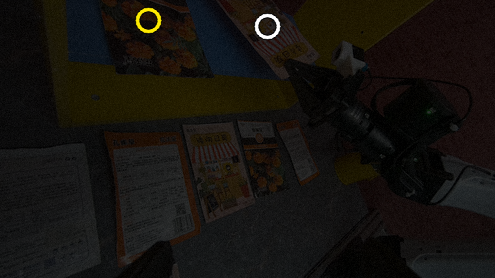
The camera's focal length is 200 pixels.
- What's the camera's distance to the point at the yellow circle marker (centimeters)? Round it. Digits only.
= 24
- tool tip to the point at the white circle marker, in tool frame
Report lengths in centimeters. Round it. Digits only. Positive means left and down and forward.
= [0, -9, 31]
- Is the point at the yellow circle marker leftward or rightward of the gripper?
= left
